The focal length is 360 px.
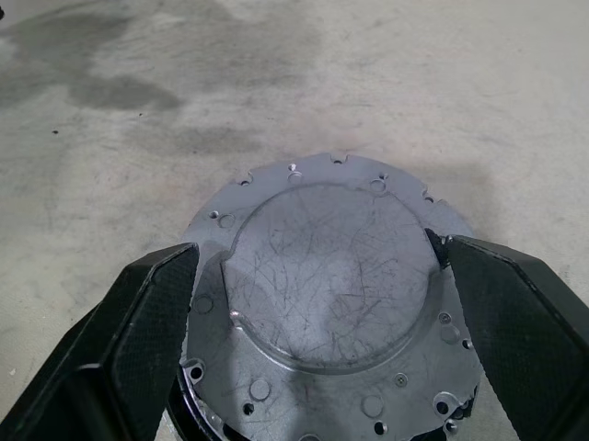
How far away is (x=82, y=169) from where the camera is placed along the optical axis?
0.559 feet

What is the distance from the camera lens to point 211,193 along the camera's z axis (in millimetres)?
159

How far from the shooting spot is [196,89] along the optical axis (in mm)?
192

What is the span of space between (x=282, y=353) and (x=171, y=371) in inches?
1.07

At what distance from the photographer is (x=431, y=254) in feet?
0.341

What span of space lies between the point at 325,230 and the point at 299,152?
66mm

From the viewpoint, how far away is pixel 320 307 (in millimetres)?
98

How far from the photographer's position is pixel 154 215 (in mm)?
155

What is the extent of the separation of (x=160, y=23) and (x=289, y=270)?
199 mm

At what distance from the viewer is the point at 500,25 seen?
0.667 ft

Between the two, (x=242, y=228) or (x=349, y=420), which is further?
(x=242, y=228)

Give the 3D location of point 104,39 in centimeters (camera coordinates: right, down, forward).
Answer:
(-11.2, -11.0, 22.0)

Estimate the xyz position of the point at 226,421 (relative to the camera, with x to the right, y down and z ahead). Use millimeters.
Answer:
(-15, 49, 88)

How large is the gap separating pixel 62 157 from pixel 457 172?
18.3 cm

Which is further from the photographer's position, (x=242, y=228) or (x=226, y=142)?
(x=226, y=142)

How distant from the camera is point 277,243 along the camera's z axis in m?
0.109

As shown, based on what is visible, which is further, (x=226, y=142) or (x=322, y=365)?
(x=226, y=142)

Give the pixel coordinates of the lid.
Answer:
(326,293)
